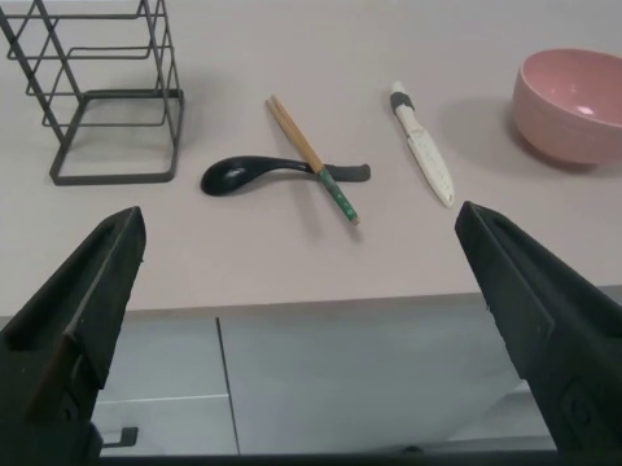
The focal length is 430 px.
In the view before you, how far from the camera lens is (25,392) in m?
0.063

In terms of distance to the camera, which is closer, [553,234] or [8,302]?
[8,302]

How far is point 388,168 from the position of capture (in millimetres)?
437

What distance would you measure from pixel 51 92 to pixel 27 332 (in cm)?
49.0

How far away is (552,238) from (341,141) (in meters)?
0.219

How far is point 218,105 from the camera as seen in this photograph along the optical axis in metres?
0.485

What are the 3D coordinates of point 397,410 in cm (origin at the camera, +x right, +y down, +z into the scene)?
(12.9, 26.9, 64.7)

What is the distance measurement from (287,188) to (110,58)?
1.077 feet

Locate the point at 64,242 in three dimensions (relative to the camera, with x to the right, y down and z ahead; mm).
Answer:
(-203, 8, 329)

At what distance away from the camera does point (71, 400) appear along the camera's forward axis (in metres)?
0.075

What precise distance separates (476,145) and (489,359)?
0.245m

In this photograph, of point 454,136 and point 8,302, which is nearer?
point 8,302

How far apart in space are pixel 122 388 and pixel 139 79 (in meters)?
0.365

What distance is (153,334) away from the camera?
347mm

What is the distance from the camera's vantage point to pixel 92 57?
0.520m

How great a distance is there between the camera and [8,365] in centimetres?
6.7

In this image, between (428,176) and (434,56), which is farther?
(434,56)

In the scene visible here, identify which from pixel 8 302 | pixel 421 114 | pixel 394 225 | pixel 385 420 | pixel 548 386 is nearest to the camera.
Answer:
pixel 548 386

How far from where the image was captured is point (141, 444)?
64.9cm

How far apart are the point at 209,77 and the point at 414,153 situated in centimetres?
27.2

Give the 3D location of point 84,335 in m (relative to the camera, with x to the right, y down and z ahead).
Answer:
(-0.045, 0.021, 0.080)

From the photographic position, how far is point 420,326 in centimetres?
40.4

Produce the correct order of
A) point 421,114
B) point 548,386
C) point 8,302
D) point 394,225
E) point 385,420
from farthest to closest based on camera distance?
point 385,420, point 421,114, point 394,225, point 8,302, point 548,386
